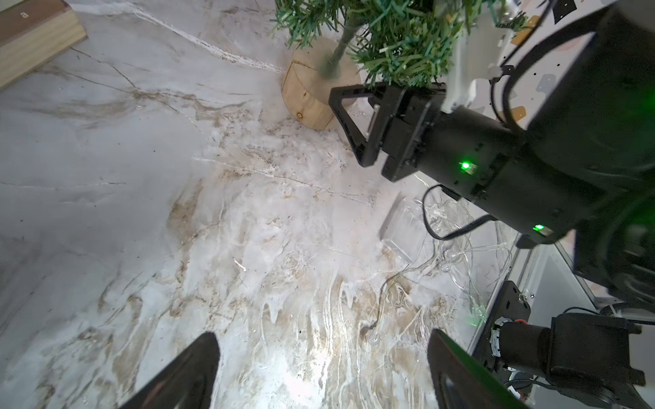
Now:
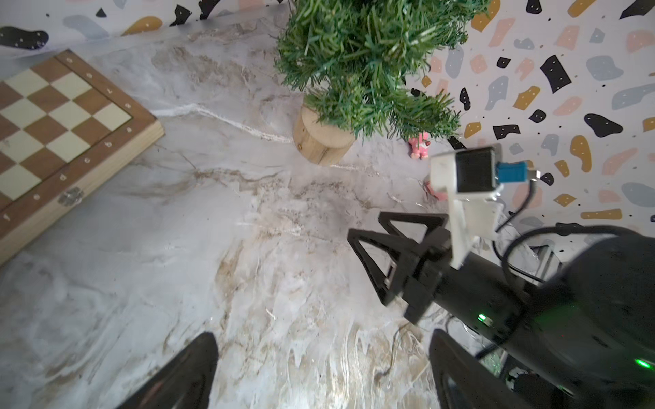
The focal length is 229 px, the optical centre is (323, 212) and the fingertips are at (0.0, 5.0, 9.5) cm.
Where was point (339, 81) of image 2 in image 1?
out of view
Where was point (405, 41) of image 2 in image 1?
out of view
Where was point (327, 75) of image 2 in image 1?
out of view
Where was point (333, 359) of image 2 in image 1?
[314, 313]
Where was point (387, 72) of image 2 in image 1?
out of view
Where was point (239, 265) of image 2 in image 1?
[198, 208]
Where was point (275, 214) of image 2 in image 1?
[243, 151]
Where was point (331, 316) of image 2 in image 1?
[312, 267]
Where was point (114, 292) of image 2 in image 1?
[21, 237]
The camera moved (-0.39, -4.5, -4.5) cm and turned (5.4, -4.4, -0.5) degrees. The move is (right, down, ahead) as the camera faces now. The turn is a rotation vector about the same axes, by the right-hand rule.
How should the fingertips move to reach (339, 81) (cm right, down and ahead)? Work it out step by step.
Match in image 1: out of view, so can't triangulate
Depth by eye ≈ 19.1 cm
Right of the camera ≈ 1.3 cm
Down from the camera ≈ -10.2 cm
From the fingertips = (right, down, depth) - fingertips = (1.3, -10.2, 19.1) - (0.0, 5.0, 9.5) = (1.3, -15.2, 9.6) cm
Is that point where the fingertips would close? no
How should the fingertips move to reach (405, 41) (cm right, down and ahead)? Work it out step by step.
Match in image 1: out of view, so can't triangulate
Depth by eye ≈ 15.8 cm
Right of the camera ≈ 5.7 cm
Down from the camera ≈ -11.1 cm
From the fingertips = (right, down, depth) - fingertips = (5.7, -11.1, 15.8) - (0.0, 5.0, 9.5) = (5.7, -16.1, 6.3) cm
Is that point where the fingertips would close? no
